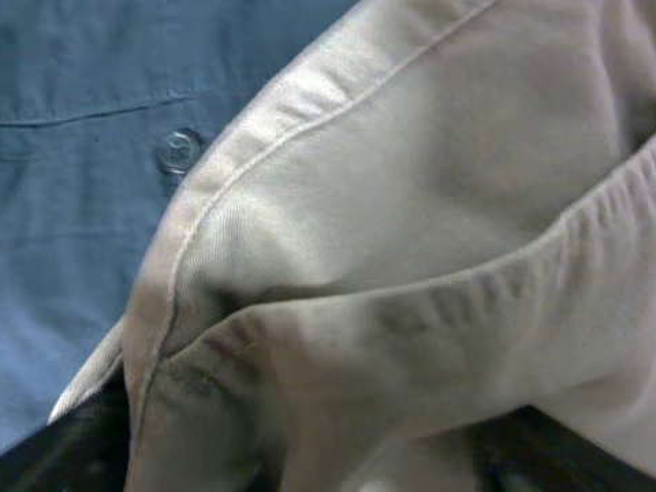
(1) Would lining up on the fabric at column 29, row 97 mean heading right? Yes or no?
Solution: no
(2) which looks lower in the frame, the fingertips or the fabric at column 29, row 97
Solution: The fingertips are lower in the frame.
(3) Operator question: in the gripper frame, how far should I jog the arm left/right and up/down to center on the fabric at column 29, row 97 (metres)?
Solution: It's 0.101 m to the left and 0.050 m up in the gripper's frame.
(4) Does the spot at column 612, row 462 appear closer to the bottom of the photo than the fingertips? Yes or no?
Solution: Yes.
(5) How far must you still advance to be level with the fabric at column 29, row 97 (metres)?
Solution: Roughly 0.101 m ahead of the tips.
